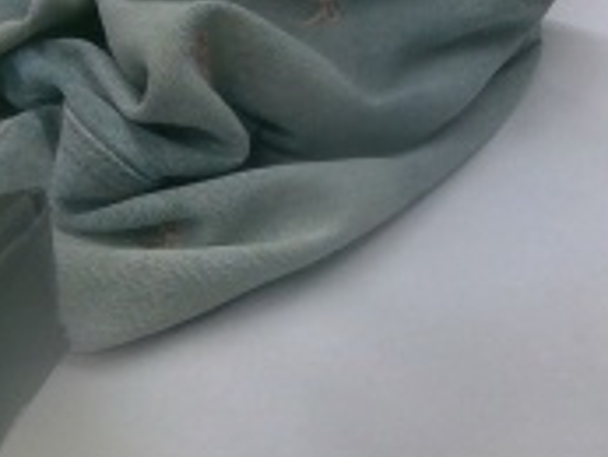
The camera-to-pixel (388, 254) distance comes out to 22.8 cm.
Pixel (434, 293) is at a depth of 21.6 cm.
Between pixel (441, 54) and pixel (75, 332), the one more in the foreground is pixel (75, 332).
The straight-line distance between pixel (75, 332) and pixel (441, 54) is 14.4 cm.
